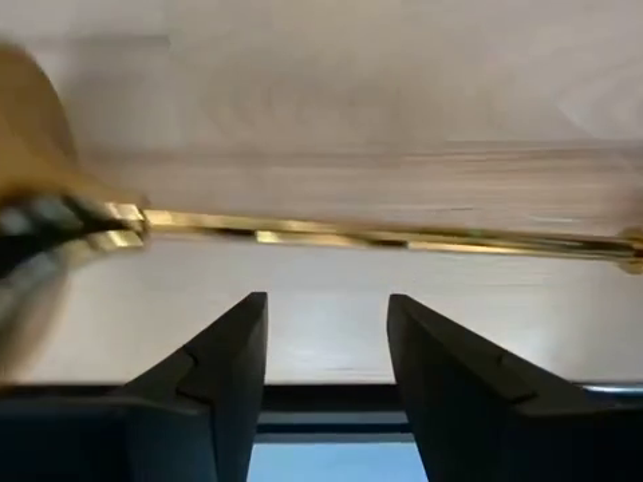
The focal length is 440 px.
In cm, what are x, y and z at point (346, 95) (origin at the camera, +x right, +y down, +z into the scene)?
(0.6, -3.6, 11.0)

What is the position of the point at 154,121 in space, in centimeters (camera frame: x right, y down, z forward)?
(-4.3, -3.1, 10.9)

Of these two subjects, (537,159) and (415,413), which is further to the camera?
(537,159)

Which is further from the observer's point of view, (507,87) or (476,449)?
(507,87)

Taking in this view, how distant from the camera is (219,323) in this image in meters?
0.084

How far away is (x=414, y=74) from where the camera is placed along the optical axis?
4.25 inches

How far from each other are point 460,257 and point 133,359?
0.381 ft

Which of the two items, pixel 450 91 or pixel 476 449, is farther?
pixel 450 91

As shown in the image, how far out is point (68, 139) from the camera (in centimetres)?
10.5

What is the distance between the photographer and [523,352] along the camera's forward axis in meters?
0.153

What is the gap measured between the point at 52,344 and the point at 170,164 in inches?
3.33

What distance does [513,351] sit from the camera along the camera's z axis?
152mm

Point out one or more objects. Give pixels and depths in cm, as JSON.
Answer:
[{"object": "candle stick holder", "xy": [374, 238], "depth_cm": 13.0}]

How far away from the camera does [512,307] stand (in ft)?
0.466

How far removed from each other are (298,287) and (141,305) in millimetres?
52

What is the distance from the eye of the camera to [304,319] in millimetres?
144

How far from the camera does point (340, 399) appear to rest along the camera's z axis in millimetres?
164

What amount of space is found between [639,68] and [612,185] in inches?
1.16
